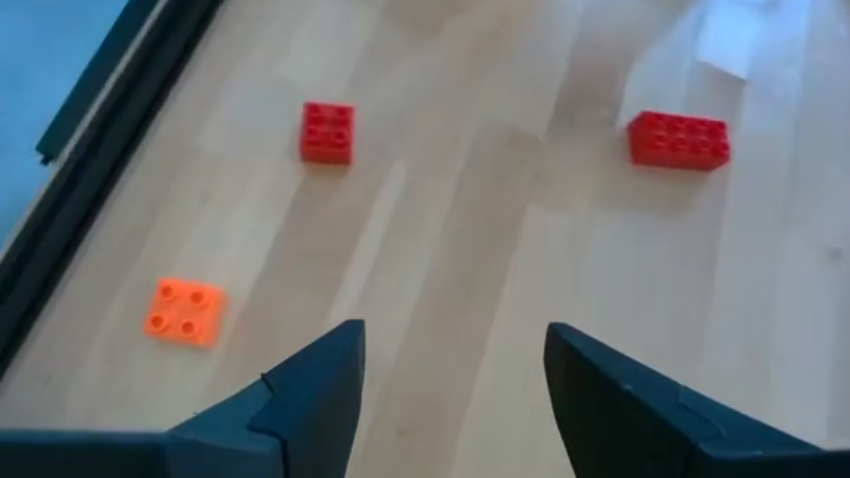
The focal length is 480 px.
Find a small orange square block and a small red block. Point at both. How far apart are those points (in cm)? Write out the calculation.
Small orange square block: at (186, 311), depth ≈ 25.7 cm
Small red block: at (327, 134), depth ≈ 29.5 cm
Offset across the image ≈ 12.6 cm
Depth offset = 29.5 - 25.7 = 3.8 cm
Distance = √(offset across the image² + depth offset²) = √(12.6² + 3.8²) = 13.2 cm
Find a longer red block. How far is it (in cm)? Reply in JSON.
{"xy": [680, 141], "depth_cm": 33.2}
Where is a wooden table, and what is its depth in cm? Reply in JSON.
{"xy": [528, 225], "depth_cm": 31.9}
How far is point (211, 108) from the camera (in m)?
0.31
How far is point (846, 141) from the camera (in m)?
0.38
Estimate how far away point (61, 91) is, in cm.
118.2
